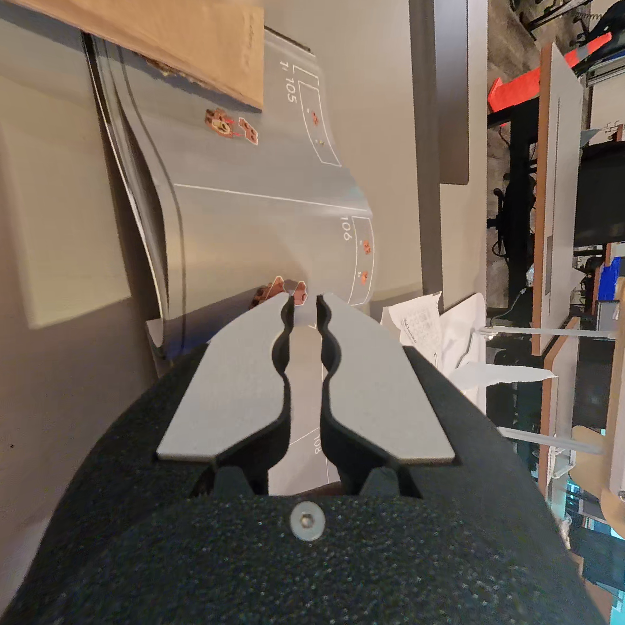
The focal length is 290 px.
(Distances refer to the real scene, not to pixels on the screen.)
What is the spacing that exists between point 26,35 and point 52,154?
3.9cm

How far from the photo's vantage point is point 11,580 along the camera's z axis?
109mm

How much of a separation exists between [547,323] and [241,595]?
177.3 cm

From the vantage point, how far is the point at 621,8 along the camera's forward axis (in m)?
3.501

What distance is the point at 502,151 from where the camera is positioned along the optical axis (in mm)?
2909

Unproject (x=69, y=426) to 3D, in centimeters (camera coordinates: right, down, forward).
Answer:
(-10.1, 4.7, 11.9)

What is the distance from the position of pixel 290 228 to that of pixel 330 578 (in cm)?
13.3

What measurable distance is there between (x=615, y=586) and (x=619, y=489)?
9.771 feet

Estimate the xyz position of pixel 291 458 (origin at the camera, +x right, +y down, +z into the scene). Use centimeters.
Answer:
(-1.5, 10.1, 20.1)

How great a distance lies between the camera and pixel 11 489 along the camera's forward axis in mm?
108

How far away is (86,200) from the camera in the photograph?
0.119 m

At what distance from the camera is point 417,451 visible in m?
0.065

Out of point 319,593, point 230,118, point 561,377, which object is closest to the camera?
point 319,593

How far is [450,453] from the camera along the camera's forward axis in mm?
65

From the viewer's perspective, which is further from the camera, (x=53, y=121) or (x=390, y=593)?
(x=53, y=121)

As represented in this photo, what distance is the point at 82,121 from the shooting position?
116mm

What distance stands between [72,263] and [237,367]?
89 millimetres

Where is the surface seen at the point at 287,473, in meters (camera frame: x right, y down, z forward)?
(-0.017, 0.110, 0.200)

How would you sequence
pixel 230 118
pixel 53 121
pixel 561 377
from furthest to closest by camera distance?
pixel 561 377
pixel 230 118
pixel 53 121

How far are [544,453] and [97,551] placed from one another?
1.915 m

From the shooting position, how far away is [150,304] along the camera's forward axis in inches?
5.41

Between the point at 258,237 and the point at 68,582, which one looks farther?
the point at 258,237

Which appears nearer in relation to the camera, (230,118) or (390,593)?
(390,593)
